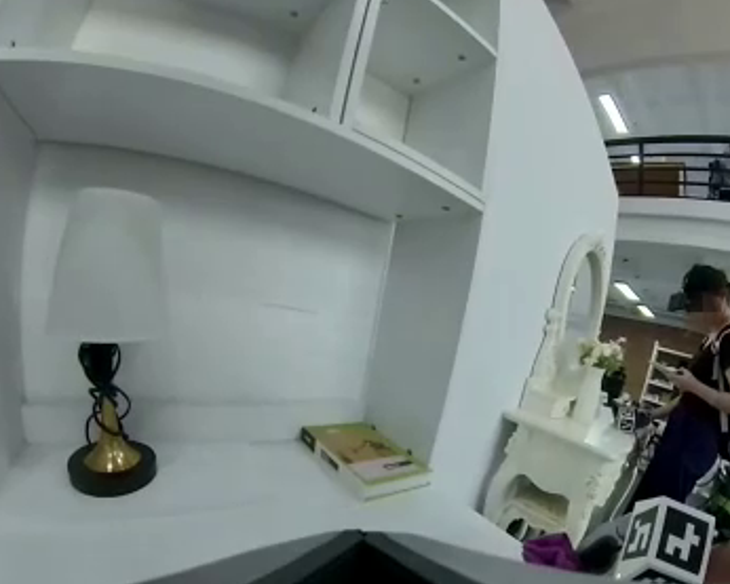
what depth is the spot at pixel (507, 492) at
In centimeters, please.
106.8

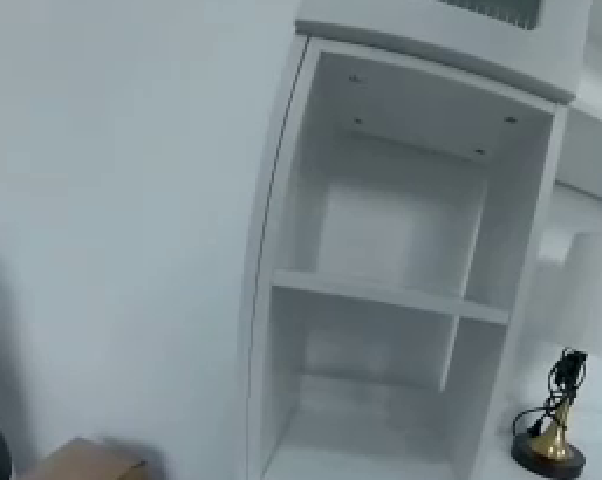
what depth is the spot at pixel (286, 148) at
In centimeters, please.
38.0

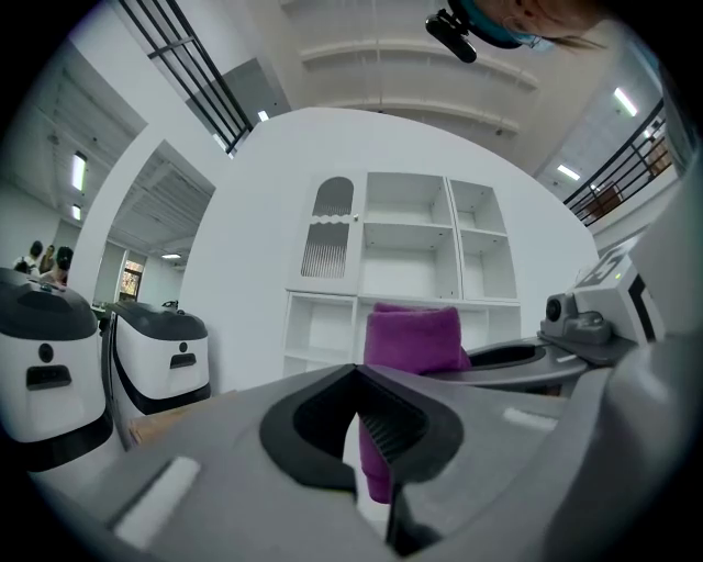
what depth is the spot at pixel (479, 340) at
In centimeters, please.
72.2

